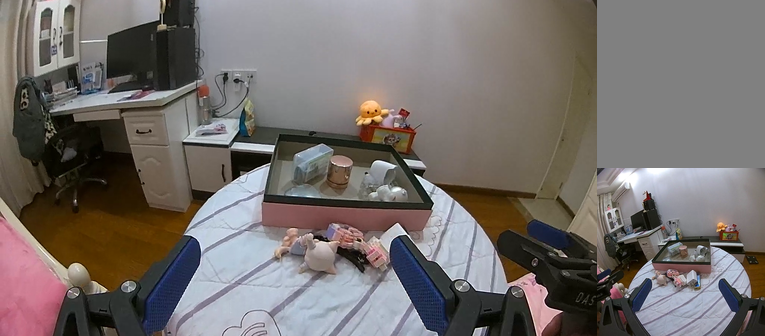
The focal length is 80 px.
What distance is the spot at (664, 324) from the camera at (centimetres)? 16.2
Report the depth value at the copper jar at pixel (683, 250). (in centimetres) 42.6
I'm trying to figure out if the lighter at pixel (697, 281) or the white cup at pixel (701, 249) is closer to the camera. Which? lighter
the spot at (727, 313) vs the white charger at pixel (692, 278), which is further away white charger at pixel (692, 278)
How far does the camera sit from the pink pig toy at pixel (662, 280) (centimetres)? 29.9
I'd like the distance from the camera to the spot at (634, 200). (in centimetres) 145.3
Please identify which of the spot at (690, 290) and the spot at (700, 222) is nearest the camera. spot at (690, 290)
